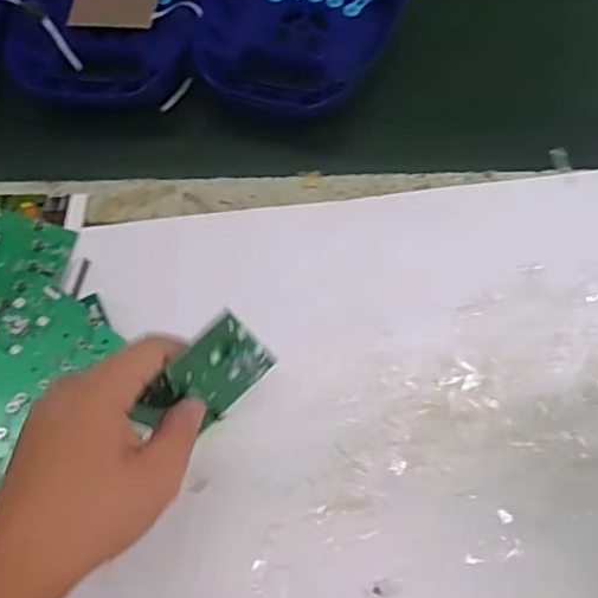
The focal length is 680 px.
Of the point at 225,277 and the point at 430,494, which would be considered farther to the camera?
the point at 225,277

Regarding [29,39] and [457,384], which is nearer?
[457,384]

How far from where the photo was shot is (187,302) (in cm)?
49.8

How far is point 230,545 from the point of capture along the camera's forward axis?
1.369ft

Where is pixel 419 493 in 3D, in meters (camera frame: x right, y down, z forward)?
(0.077, 0.123, 0.425)

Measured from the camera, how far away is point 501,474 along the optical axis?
425mm

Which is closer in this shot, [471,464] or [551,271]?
[471,464]

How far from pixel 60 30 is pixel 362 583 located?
502 millimetres

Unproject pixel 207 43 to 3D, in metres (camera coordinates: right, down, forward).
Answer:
(-0.078, -0.222, 0.595)

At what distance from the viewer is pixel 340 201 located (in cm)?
52.5

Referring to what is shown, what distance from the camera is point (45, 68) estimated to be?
1.858ft

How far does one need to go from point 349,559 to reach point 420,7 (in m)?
0.640

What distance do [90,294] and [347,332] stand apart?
187 millimetres

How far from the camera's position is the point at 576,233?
0.494 metres

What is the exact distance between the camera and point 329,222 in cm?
51.9

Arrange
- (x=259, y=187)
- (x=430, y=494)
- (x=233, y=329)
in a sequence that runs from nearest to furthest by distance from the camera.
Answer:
(x=233, y=329), (x=430, y=494), (x=259, y=187)

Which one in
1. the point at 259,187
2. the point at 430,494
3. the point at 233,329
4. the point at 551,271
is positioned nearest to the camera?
the point at 233,329

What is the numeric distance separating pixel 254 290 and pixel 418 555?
217 mm

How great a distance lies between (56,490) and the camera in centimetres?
31.8

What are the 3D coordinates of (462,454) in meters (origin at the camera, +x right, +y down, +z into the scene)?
(0.106, 0.101, 0.434)

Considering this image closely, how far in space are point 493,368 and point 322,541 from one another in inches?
6.34

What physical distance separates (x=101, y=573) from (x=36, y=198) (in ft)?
0.951

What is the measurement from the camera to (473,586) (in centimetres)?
40.1
